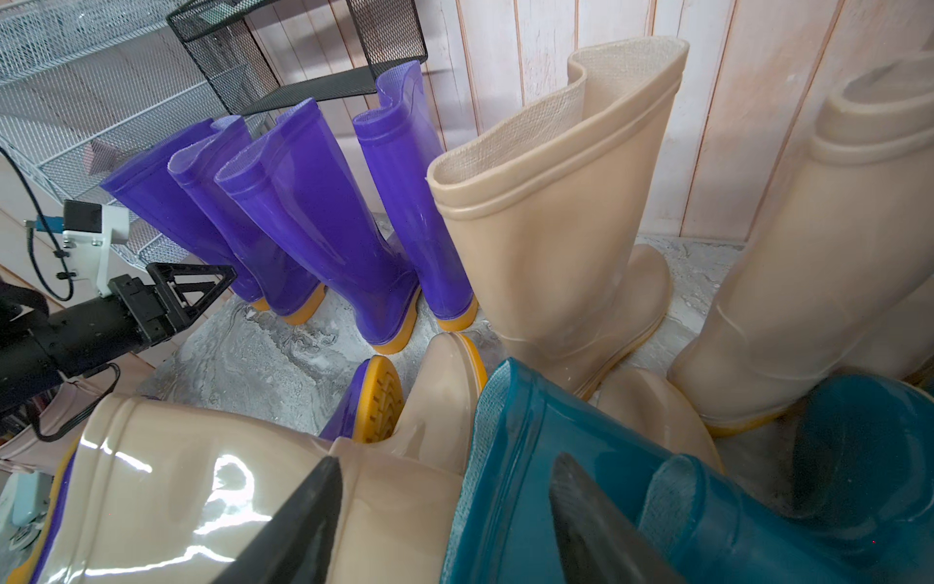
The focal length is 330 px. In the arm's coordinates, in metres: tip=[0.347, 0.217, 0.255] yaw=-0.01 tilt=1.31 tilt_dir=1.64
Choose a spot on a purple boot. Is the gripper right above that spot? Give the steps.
Purple boot: at (287, 179)
Spot straight below the gripper: (493, 534)
Offset right in the image: about -0.157 m
Offset up in the image: about 0.253 m
Image right, in the arm's axes = (cos(yaw), sin(yaw)) = (cos(-0.01), sin(-0.01)) = (1.000, -0.010)
Image up, in the arm's axes = (-sin(yaw), cos(yaw)) = (0.010, 1.000)
Move = offset right * image right + offset up * image up = -0.157 * (1.000, -0.010) + 0.253 * (0.010, 1.000) = (-0.154, 0.255) m
Target = tip + move = (0.347, 0.217) + (-0.154, 0.255) = (0.193, 0.472) m
Length of the move = sqrt((-0.154)^2 + 0.255^2) = 0.298 m
Lined up (within 0.02 m)? 0.298 >= 0.02, so no
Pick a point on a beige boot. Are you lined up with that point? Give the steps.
Beige boot: at (540, 191)
Spot straight below the gripper: (493, 534)
Offset right in the image: about 0.049 m
Offset up in the image: about 0.108 m
Image right, in the arm's axes = (cos(yaw), sin(yaw)) = (cos(-0.01), sin(-0.01)) = (1.000, -0.010)
Image up, in the arm's axes = (-sin(yaw), cos(yaw)) = (0.010, 1.000)
Move = offset right * image right + offset up * image up = 0.049 * (1.000, -0.010) + 0.108 * (0.010, 1.000) = (0.050, 0.108) m
Target = tip + move = (0.347, 0.217) + (0.050, 0.108) = (0.397, 0.325) m
Length of the move = sqrt(0.050^2 + 0.108^2) = 0.119 m
Lined up (within 0.02 m)? 0.119 >= 0.02, so no
